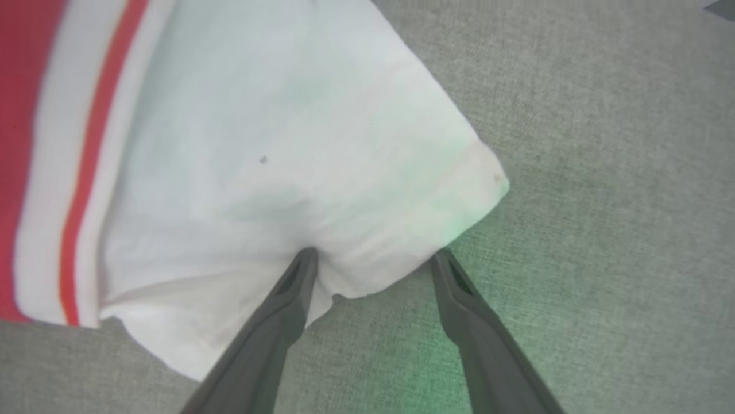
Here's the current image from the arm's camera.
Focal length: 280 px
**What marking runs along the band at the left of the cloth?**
A thin red stripe runs down the white band.

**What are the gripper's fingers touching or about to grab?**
The fingertips are at the lower edge of the white part of the cloth.

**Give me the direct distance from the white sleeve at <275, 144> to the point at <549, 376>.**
Approximately 152 millimetres.

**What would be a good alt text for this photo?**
A robot gripper reaches toward a crumpled piece of fabric lying on a grey woven surface.

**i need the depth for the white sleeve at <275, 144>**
Approximately 104 millimetres.

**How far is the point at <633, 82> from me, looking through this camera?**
Approximately 117 millimetres.

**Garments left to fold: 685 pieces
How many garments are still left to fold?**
There are 685 pieces left to fold.

